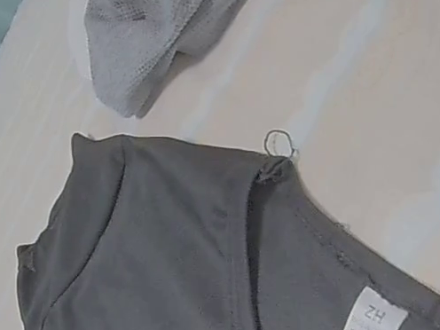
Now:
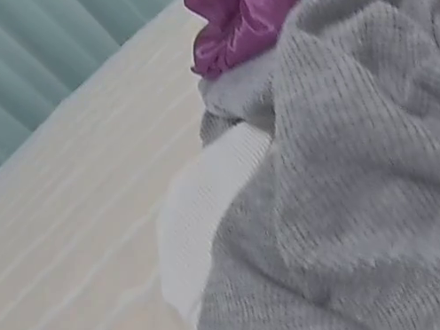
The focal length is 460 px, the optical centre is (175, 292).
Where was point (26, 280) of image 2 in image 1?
[15, 131]
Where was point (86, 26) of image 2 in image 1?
out of view
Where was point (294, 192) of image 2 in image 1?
out of view
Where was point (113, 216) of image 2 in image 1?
[60, 58]
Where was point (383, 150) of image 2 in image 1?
out of view
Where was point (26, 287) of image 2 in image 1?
[16, 135]
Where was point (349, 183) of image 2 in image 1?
out of view
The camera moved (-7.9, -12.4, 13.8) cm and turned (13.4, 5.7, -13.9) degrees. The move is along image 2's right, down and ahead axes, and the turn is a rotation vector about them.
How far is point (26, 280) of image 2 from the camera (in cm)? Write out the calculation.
Same point in image 1: (15, 131)
Lens distortion: too large to triangulate
Estimated depth ~ 48.6 cm
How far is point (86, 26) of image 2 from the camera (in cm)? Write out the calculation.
Same point in image 1: out of view, so can't triangulate
Estimated depth ~ 114.1 cm
